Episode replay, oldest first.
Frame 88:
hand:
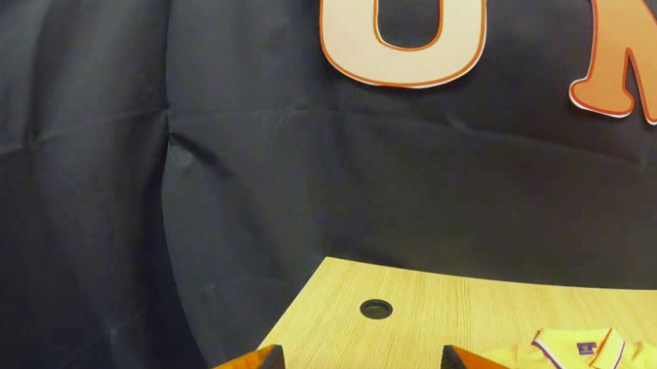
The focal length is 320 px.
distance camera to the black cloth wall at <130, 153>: 48.6 cm
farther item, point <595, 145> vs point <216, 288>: point <216, 288>
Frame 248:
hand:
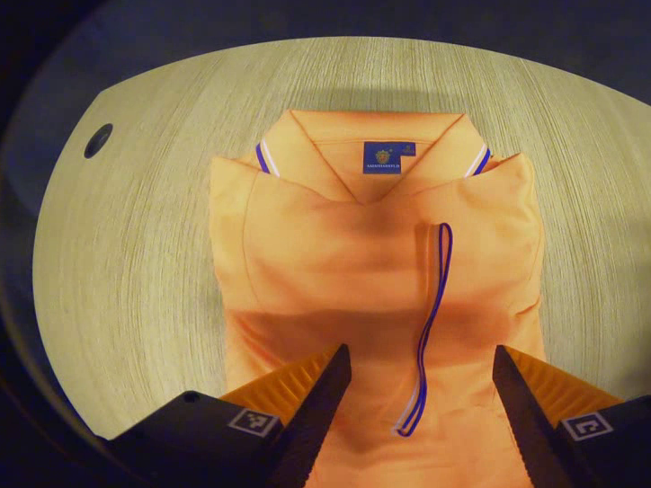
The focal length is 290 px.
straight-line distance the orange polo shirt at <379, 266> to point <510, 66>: 30.8 cm
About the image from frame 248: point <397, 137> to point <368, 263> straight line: 11.8 cm
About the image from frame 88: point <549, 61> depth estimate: 35.9 cm
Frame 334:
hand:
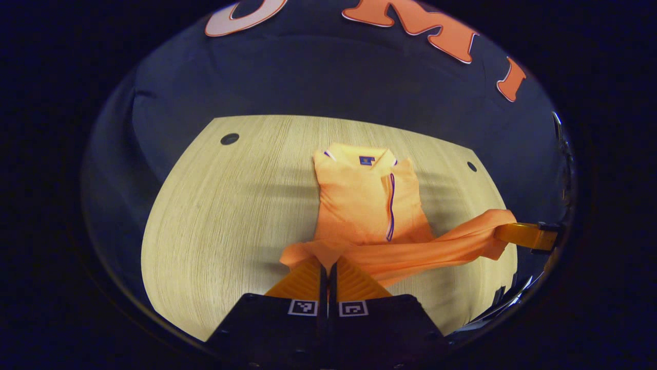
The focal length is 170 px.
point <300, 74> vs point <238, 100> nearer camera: point <300, 74>
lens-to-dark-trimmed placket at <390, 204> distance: 30.2 cm
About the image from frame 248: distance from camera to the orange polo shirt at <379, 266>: 18.7 cm
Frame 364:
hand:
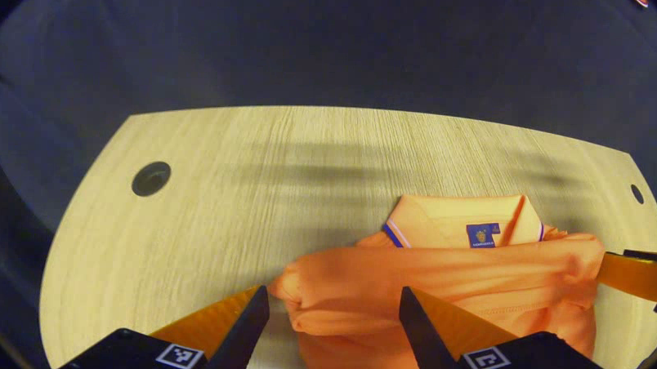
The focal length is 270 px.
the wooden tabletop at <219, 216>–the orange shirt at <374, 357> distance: 20.4 cm
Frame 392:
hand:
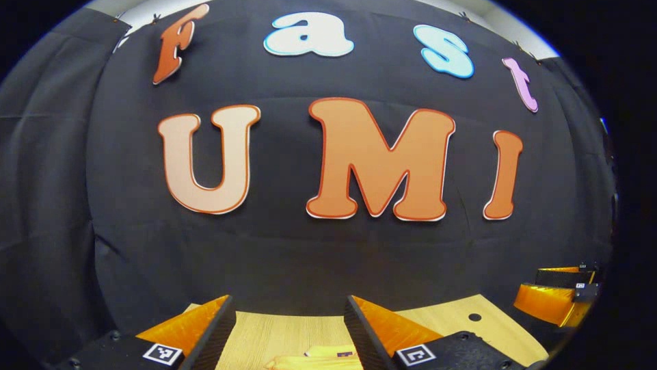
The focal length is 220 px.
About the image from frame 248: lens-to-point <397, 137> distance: 21.1 cm
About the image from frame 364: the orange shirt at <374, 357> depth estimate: 15.4 cm
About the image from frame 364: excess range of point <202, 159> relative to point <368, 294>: 11.1 cm
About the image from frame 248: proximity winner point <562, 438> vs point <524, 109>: point <562, 438>
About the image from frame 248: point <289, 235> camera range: 20.3 cm
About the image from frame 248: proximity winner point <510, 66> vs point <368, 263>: point <368, 263>
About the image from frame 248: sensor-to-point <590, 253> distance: 16.2 cm
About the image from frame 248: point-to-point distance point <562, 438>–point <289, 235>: 19.8 cm
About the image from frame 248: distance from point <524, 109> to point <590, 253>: 18.0 cm
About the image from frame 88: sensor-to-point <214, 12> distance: 48.6 cm
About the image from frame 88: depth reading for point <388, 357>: 36.9 cm
